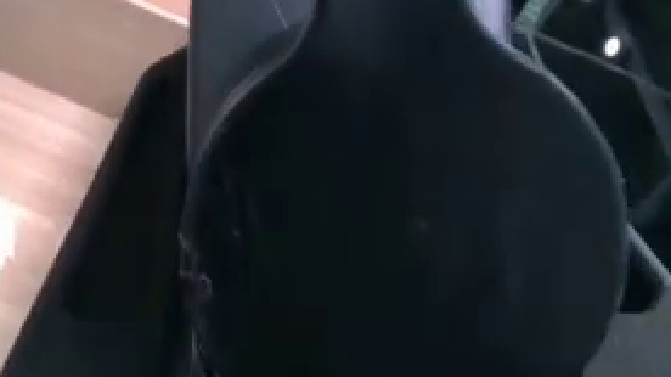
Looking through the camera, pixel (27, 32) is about 794 millimetres away.
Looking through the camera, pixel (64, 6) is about 777 millimetres away.
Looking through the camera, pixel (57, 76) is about 822 millimetres away.
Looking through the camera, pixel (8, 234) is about 495 millimetres away.
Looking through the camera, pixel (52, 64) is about 813 millimetres away.
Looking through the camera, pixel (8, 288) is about 639 millimetres away.
